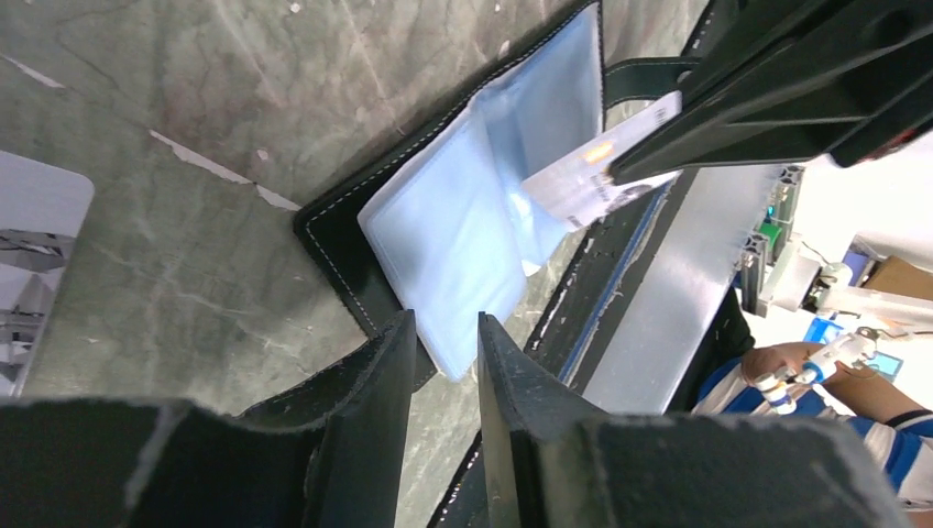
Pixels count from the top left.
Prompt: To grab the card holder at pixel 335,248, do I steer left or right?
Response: Compared with the jaws, the card holder at pixel 335,248 is off to the left.

